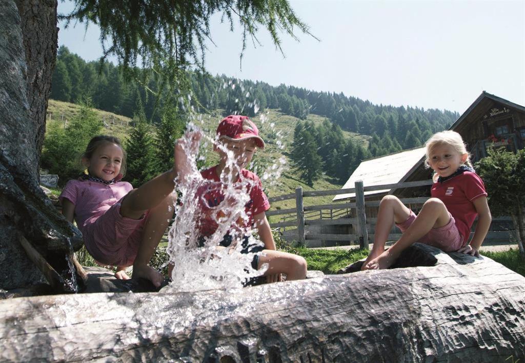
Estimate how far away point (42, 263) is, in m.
1.281
